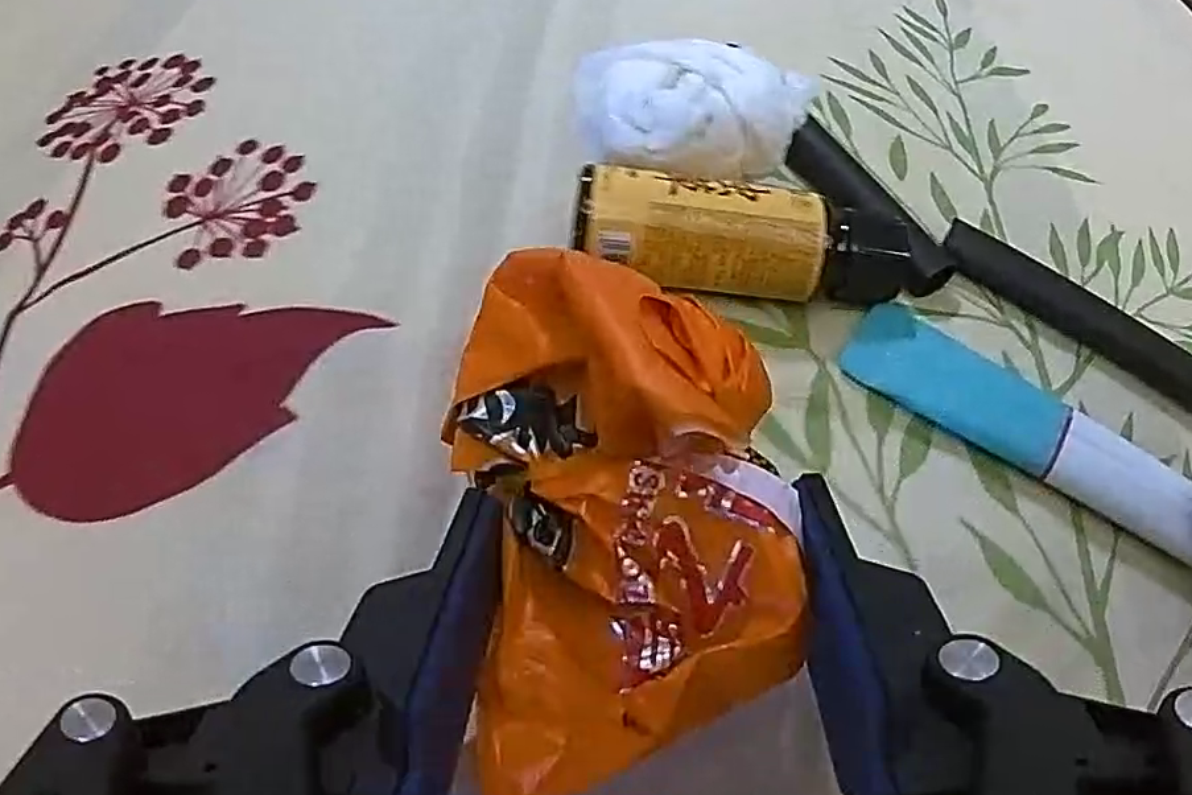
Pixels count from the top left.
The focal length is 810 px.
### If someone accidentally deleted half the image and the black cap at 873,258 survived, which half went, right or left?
Left

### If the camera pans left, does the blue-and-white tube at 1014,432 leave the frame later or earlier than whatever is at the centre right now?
Earlier

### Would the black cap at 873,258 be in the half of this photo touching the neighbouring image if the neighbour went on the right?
Yes

